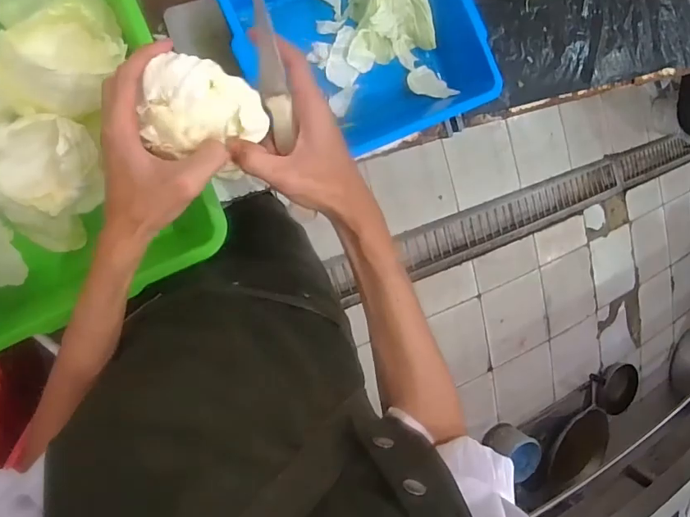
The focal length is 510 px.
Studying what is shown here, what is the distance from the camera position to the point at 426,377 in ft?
1.441

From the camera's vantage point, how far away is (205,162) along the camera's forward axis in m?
0.339

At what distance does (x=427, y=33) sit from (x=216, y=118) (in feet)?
1.301

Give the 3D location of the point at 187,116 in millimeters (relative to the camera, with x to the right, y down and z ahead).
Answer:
(-110, -104, 341)

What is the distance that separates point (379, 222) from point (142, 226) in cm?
18.9

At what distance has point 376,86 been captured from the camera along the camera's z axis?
627 millimetres

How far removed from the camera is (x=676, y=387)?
7.006 ft

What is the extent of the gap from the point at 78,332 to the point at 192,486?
175 millimetres

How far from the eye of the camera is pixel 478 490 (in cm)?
29.1

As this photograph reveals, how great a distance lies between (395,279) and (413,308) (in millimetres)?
32

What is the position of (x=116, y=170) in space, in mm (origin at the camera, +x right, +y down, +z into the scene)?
(-162, -65, 331)

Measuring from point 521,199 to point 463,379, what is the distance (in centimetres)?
70.8

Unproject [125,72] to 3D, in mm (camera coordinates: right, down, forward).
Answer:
(-153, -138, 323)

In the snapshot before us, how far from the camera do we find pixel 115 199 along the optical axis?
33.5 cm

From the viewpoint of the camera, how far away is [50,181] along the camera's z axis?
45.5 centimetres

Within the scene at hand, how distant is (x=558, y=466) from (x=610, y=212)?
3.534ft

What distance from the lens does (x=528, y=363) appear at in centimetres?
191.3

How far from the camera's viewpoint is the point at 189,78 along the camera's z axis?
32.7cm
